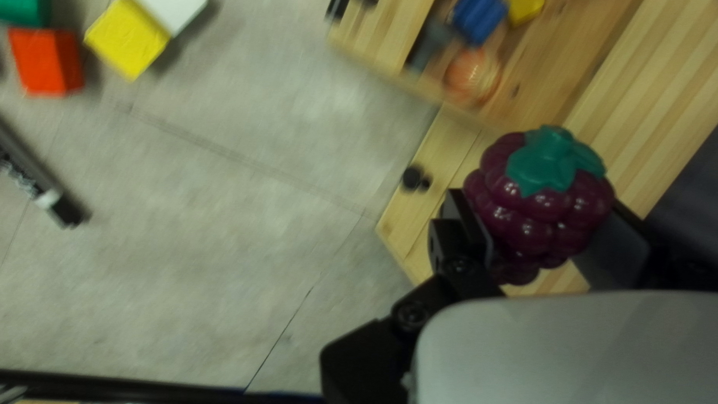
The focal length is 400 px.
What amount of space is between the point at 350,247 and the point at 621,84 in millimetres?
330

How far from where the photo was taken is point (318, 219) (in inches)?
18.57

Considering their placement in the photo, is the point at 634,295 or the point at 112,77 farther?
the point at 112,77

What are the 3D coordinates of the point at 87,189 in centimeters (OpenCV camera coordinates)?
(-24.5, -1.2, 36.1)

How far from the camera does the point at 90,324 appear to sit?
0.43 m

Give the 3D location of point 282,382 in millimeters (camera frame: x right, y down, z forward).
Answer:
(-113, 263, 588)

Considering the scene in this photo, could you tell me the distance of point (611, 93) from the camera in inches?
12.41

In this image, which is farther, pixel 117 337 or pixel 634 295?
pixel 117 337

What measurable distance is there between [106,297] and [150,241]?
0.263 ft

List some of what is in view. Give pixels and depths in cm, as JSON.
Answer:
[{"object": "orange patterned ball", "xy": [472, 75], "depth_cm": 39.9}]

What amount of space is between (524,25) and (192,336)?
1.664ft

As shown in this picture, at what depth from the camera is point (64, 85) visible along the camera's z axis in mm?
288

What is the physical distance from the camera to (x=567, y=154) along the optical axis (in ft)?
0.41

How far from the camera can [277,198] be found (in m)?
0.44

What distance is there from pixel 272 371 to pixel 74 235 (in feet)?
1.05

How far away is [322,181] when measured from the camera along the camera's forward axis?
448 mm

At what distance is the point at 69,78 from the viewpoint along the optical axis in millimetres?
290

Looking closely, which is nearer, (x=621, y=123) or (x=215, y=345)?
(x=621, y=123)
